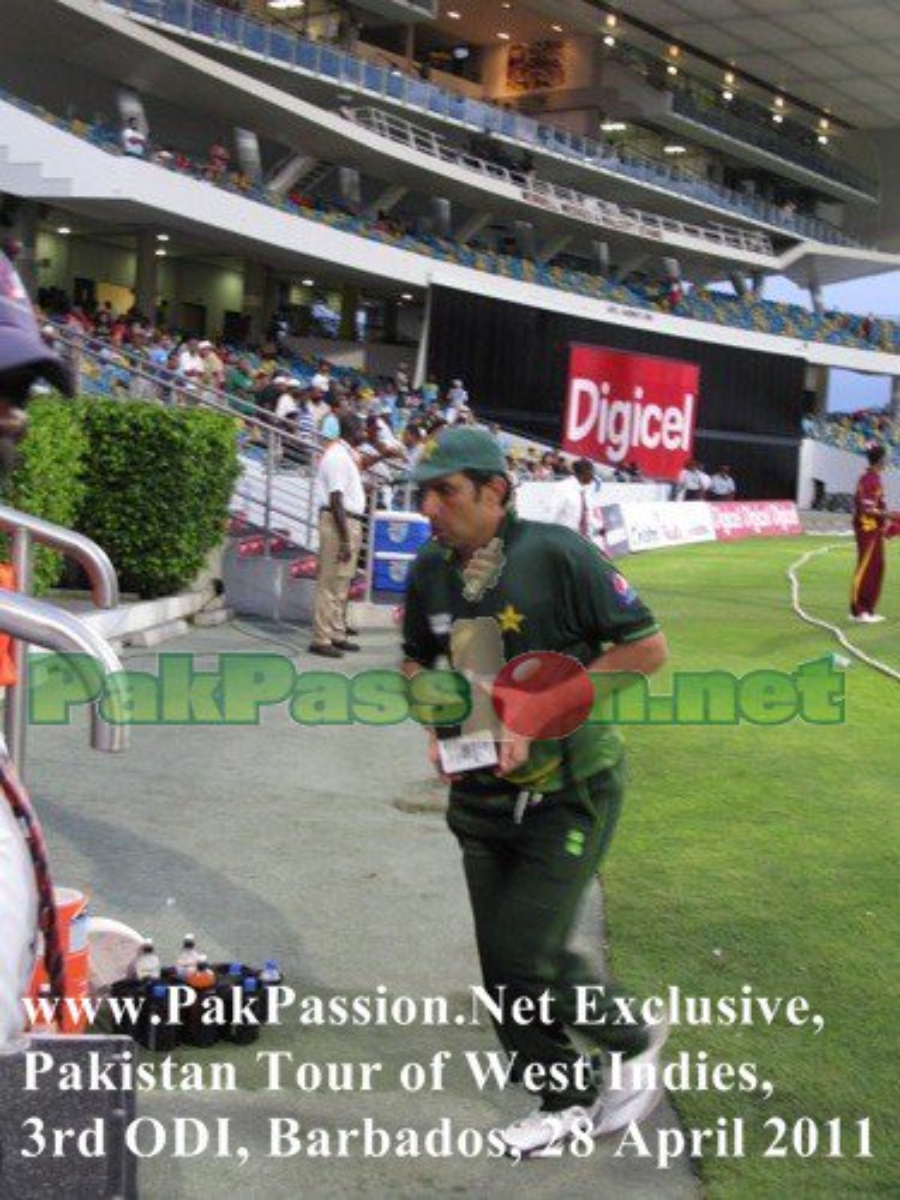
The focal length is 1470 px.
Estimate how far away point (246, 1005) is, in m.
4.613
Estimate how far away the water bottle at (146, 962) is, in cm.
460.9
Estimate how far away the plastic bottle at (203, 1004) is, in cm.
454.7
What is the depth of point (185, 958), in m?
4.668
